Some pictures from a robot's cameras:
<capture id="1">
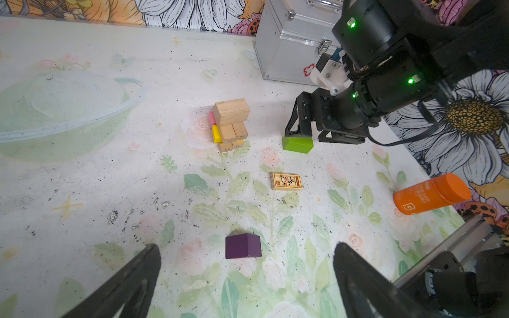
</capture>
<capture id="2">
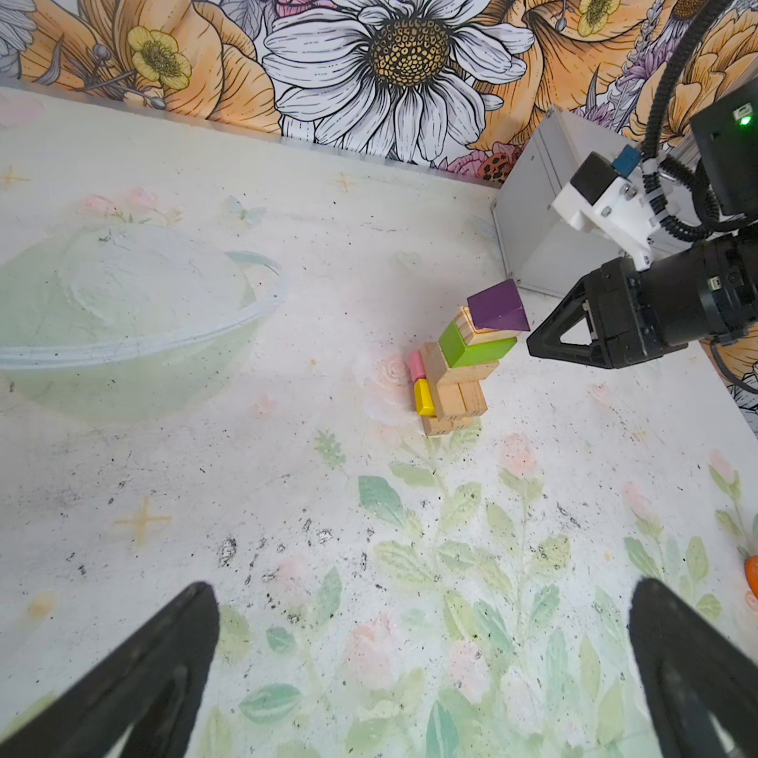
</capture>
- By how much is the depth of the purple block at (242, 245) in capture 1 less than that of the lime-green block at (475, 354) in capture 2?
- 0.107 m
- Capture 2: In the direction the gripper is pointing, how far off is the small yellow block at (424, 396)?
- 0.290 m
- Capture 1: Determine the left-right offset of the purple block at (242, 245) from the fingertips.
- left: 0.006 m
